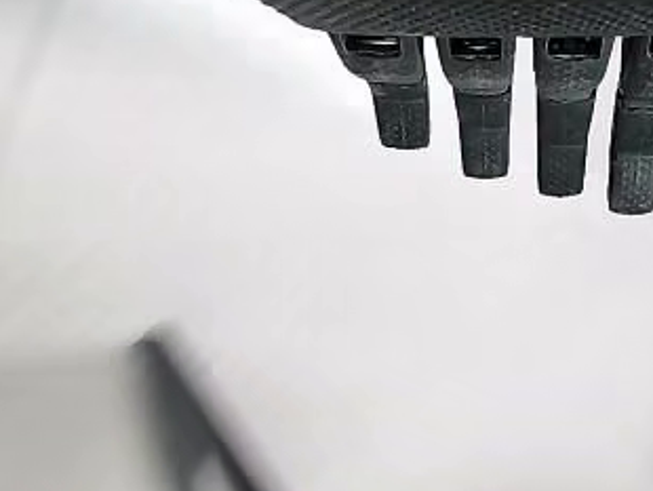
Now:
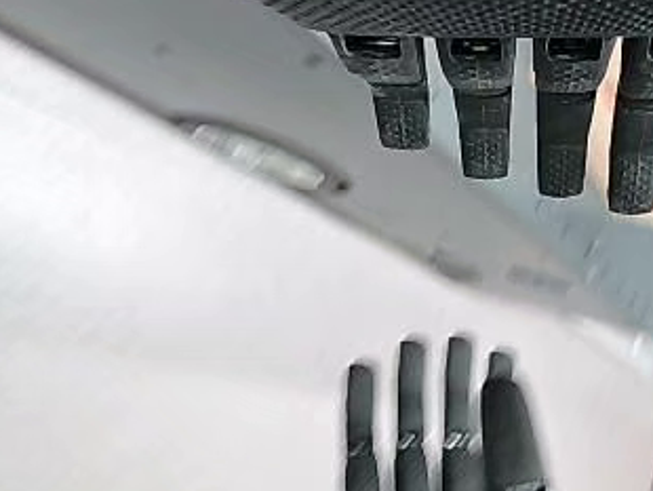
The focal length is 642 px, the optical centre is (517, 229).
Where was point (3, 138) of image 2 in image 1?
out of view
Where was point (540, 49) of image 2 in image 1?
on the gripper
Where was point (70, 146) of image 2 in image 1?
out of view
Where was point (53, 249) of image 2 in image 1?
hidden
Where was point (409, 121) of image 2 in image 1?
on the gripper
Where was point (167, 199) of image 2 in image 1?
out of view
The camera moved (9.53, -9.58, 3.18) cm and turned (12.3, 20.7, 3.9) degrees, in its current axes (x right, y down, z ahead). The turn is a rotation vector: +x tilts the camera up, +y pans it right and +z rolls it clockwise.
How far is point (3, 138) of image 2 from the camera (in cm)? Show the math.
Same point in image 1: out of view, so can't triangulate
Depth by eye ≈ 59.0 cm
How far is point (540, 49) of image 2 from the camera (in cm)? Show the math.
Same point in image 1: it moves with the camera, so can't triangulate
Depth by eye ≈ 11.0 cm
